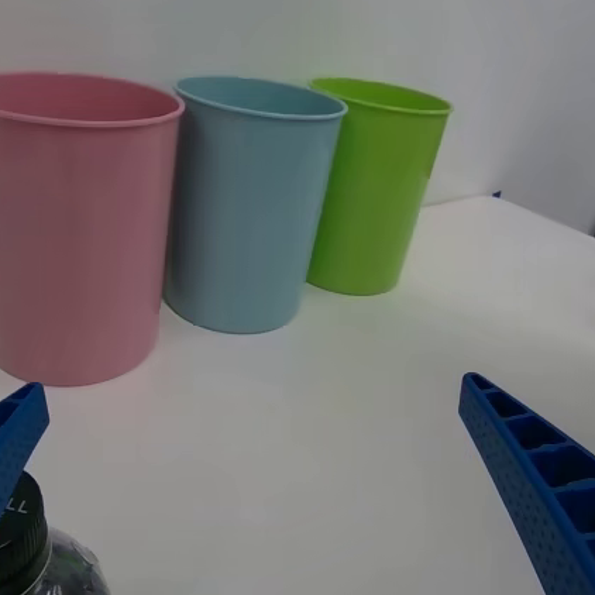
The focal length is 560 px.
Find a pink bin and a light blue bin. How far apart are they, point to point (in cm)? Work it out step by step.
Pink bin: pixel (71, 205), depth ≈ 38.2 cm
Light blue bin: pixel (250, 186), depth ≈ 48.1 cm
Difference in the image plane ≈ 12.4 cm
Depth difference = 48.1 - 38.2 = 9.9 cm
Total distance = sqrt(difference in the image plane^2 + depth difference^2) = sqrt(12.4^2 + 9.9^2) = 15.9 cm
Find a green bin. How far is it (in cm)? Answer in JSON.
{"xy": [387, 152], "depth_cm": 57.3}
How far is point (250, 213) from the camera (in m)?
0.493
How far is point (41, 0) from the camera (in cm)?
46.8
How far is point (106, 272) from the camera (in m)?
0.418
